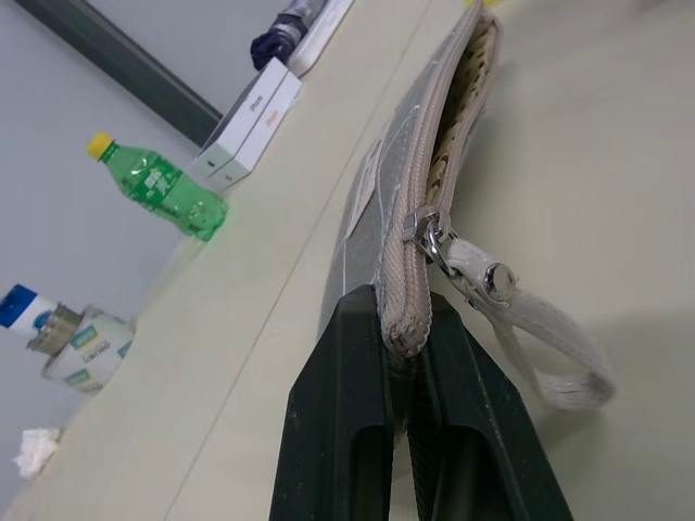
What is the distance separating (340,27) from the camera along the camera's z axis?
64.1 centimetres

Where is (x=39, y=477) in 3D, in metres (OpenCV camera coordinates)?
(-0.340, 0.237, 0.468)

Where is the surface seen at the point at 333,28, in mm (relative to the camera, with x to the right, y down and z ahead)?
(-21, -358, 649)

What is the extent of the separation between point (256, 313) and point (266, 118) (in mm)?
339

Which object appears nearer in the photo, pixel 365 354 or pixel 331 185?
pixel 365 354

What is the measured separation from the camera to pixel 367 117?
1.149 ft

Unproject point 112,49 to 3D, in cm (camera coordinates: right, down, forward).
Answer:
(-44.6, -40.6, 80.3)

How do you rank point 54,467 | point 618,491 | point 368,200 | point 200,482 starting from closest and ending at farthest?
point 618,491 → point 368,200 → point 200,482 → point 54,467

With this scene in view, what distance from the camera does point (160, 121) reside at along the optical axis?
89.3 cm

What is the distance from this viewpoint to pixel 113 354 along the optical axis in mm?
483

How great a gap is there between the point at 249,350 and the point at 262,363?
1.01 inches

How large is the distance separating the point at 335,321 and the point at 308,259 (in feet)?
0.706

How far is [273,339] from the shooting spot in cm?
26.4

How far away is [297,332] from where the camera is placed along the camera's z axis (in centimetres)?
24.8

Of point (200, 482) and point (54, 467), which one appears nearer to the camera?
point (200, 482)

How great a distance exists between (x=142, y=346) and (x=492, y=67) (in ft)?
1.463

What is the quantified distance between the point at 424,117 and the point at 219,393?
0.753ft

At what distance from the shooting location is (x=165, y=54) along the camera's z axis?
862 mm

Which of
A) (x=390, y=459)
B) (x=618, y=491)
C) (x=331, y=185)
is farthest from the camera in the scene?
(x=331, y=185)

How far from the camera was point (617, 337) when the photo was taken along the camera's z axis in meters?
0.107

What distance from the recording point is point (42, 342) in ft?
1.502

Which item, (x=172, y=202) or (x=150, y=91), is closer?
(x=172, y=202)

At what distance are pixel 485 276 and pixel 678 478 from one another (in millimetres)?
62
